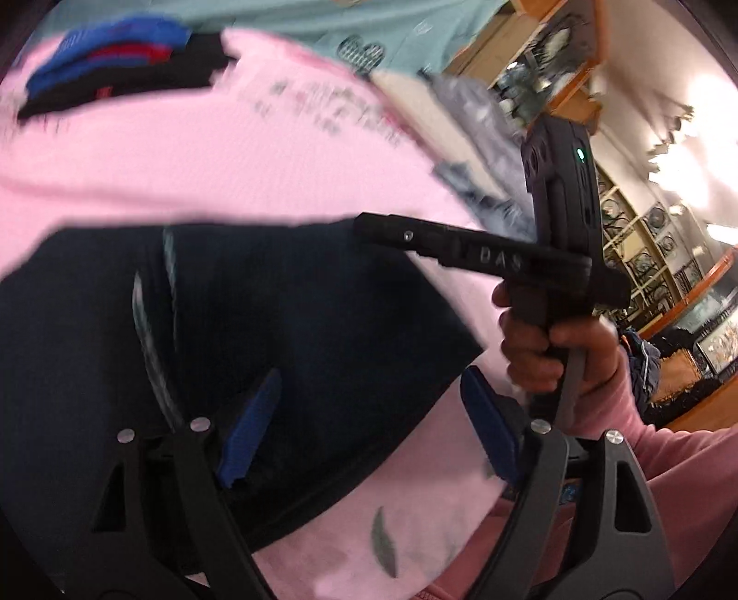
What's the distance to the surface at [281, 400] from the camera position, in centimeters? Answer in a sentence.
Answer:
By my estimate, the surface at [281, 400] is 11.7 cm from the camera.
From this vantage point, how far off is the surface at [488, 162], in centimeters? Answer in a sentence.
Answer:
The surface at [488, 162] appears at a camera distance of 54.6 cm.
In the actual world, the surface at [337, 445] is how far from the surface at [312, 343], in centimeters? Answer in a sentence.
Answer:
The surface at [337, 445] and the surface at [312, 343] are 5.2 cm apart.
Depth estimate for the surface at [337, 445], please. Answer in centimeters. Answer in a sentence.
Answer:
From the viewpoint of this photo, the surface at [337, 445] is 11.8 cm away.
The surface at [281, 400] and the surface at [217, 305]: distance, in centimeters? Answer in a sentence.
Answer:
Taking depth into account, the surface at [281, 400] and the surface at [217, 305] are 5.3 cm apart.
